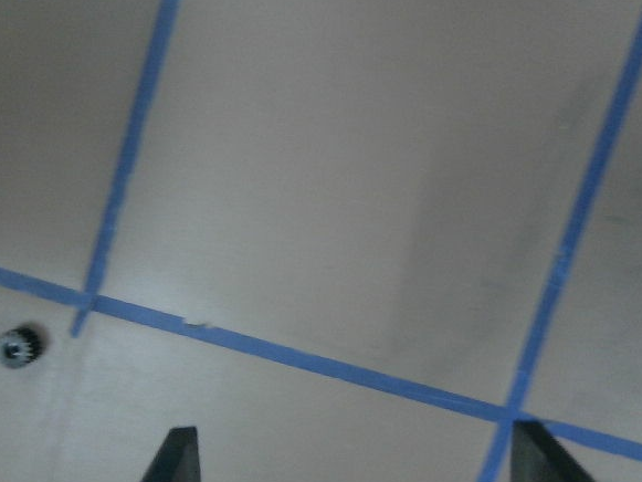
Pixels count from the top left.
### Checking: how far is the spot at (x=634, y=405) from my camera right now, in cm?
Close to 31.1 centimetres.

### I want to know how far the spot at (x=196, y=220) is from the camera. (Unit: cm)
That's 29.8 centimetres.

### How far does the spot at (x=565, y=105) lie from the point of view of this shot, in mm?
Around 295 millimetres.

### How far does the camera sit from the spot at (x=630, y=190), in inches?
It's about 11.8 inches away.

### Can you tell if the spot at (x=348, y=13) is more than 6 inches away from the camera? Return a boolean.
True

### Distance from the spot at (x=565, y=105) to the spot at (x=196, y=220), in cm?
It comes to 22.1 centimetres.

